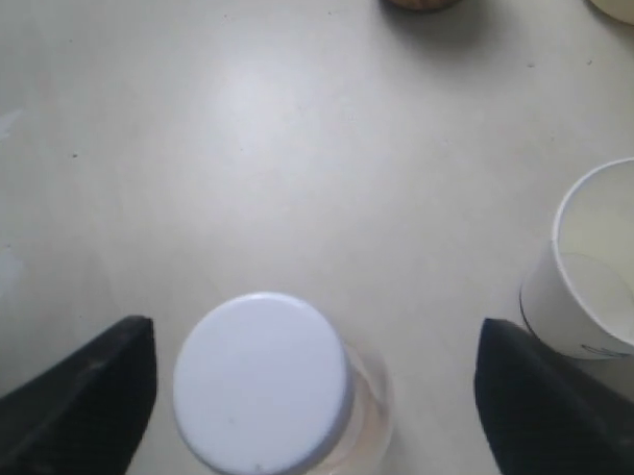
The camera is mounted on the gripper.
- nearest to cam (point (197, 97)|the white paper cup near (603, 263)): The white paper cup near (603, 263).
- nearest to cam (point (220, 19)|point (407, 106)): Point (407, 106).
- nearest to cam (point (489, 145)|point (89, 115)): Point (489, 145).
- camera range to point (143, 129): 331 mm.
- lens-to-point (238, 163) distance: 313 mm.
